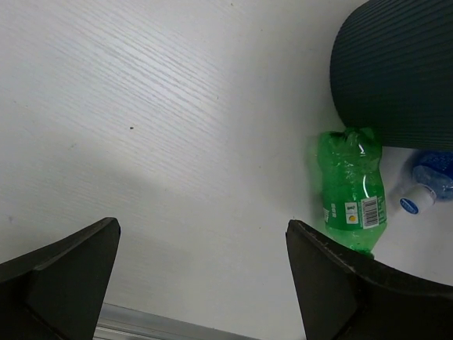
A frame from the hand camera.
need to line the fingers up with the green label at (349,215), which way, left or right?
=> Looks like right.
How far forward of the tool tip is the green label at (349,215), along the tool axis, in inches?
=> 3.6 inches.
